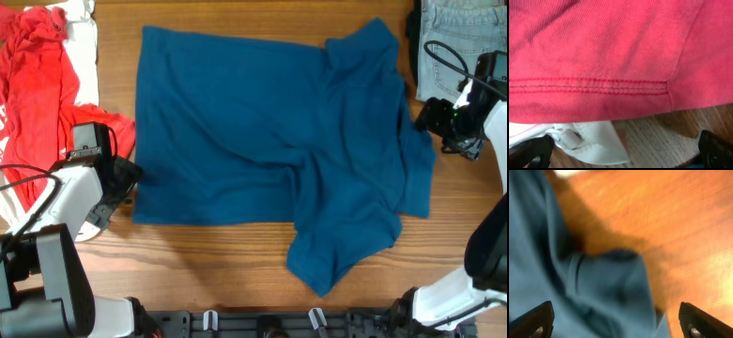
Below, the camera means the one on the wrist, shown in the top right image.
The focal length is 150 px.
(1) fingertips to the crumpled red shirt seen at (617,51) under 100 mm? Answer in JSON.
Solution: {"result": true}
